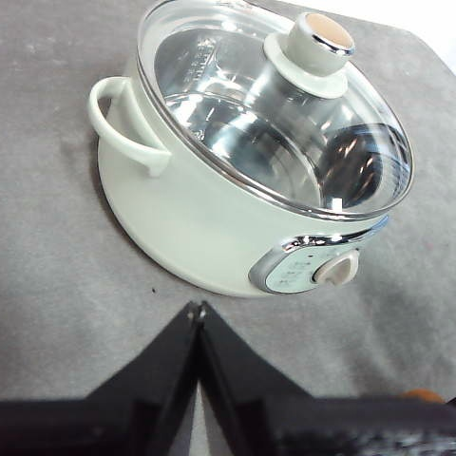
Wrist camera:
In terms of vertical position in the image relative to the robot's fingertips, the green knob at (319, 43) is further up.
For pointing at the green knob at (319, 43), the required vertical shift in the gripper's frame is up.
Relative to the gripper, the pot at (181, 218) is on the left.
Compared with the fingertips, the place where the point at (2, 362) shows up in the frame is lower.
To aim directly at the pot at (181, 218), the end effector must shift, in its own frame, down.
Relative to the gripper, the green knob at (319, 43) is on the right.
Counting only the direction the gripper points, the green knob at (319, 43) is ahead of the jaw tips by 19.6cm.
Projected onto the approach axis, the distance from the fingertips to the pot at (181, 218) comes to 17.1cm.
